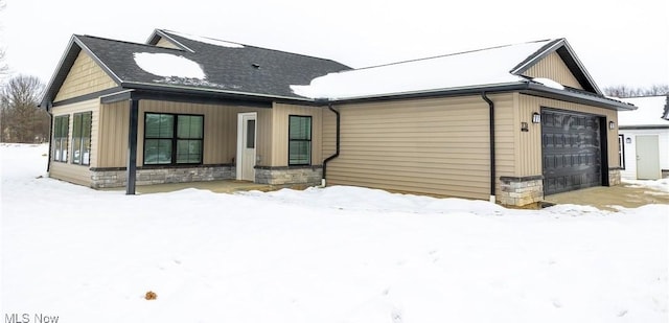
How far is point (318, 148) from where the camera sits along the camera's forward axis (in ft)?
37.6

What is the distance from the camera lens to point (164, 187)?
32.6 feet

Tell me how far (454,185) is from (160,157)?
25.8ft

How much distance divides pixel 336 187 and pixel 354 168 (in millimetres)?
971

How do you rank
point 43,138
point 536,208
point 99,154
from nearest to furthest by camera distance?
1. point 536,208
2. point 99,154
3. point 43,138

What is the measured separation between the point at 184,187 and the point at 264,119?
277cm

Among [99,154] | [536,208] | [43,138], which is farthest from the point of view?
[43,138]

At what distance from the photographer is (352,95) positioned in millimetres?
10406

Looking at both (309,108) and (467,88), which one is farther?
(309,108)

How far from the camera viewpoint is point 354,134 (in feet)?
35.3

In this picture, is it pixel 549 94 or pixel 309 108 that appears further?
pixel 309 108

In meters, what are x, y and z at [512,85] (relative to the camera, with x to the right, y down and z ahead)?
(3.42, -1.46, 7.46)

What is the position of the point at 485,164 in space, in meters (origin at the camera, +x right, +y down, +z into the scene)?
(3.21, 0.07, 8.25)

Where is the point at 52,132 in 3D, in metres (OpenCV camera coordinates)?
(-9.64, -1.00, 13.30)

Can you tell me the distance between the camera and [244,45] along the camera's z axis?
47.4 ft

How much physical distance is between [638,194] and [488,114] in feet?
14.8

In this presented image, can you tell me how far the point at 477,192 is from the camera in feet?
27.4

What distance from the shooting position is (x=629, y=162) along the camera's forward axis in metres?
15.1

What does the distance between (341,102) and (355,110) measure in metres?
0.45

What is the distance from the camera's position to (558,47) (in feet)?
32.1

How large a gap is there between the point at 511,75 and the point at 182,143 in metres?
8.76

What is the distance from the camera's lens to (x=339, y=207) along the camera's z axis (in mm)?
7664
